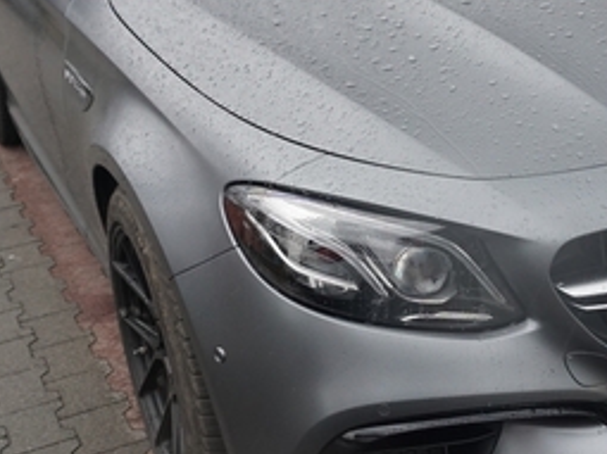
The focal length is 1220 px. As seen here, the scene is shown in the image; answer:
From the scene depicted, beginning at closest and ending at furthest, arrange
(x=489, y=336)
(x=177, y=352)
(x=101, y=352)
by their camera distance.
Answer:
(x=489, y=336) < (x=177, y=352) < (x=101, y=352)

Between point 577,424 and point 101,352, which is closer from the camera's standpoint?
point 577,424

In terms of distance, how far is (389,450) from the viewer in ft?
6.74

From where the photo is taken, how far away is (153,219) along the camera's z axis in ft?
7.88

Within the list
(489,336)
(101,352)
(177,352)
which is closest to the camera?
(489,336)

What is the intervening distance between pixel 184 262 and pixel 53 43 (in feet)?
4.17

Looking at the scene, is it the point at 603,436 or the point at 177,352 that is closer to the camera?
the point at 603,436

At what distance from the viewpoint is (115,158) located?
2.63 m

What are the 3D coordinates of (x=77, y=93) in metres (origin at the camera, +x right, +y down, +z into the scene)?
(-0.54, -0.33, 3.06)

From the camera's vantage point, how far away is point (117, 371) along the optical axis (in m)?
3.56

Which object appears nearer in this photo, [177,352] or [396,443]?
[396,443]

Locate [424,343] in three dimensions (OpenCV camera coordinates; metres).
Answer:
(0.20, 0.19, 1.98)

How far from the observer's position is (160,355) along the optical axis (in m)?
2.71

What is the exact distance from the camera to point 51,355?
3.71m

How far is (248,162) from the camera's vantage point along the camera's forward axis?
2.15 metres

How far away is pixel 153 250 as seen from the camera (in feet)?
7.94

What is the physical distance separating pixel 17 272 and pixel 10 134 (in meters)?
1.38

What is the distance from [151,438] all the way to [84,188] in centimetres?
67

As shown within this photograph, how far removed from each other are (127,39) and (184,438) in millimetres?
873

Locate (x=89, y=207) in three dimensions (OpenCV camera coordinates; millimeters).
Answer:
(-532, -51, 3186)

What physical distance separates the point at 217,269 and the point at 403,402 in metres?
0.43

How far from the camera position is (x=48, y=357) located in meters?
3.70

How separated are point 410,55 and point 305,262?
0.53 m
